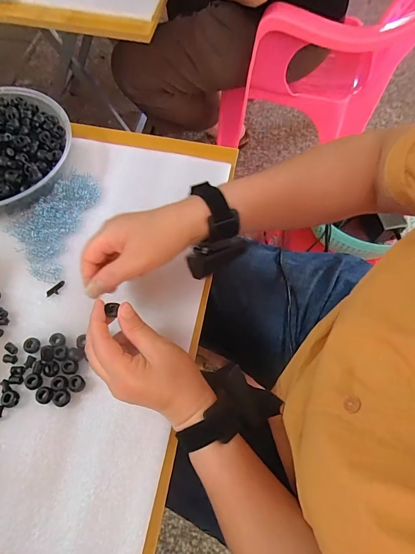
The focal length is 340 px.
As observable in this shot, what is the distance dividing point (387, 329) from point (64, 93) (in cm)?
134.2

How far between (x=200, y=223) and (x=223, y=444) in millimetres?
214

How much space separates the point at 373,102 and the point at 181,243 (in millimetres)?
746

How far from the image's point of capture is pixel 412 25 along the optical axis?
2.159 feet

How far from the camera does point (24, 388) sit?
0.349m

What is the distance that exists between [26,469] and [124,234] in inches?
9.99

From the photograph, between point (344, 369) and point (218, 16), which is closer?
point (344, 369)

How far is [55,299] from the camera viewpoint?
0.401 meters

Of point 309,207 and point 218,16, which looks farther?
point 218,16

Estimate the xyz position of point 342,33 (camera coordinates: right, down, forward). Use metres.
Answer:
(0.244, -0.445, 0.684)

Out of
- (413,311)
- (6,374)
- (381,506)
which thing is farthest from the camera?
(6,374)

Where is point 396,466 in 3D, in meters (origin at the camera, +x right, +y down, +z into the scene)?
(0.115, 0.117, 0.212)

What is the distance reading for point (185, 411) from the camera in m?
0.310

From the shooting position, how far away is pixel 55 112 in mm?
498

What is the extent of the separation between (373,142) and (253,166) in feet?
2.627

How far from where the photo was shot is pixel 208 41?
2.524 ft

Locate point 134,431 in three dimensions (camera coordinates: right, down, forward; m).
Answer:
(-0.078, 0.163, 0.343)

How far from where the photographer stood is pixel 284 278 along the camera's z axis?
0.489 m

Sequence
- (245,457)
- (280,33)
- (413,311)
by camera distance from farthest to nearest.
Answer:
(280,33) → (245,457) → (413,311)

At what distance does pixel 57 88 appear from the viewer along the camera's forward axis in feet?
4.099

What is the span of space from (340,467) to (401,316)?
11.5cm

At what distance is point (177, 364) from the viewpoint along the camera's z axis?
0.311m

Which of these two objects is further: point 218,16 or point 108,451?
point 218,16
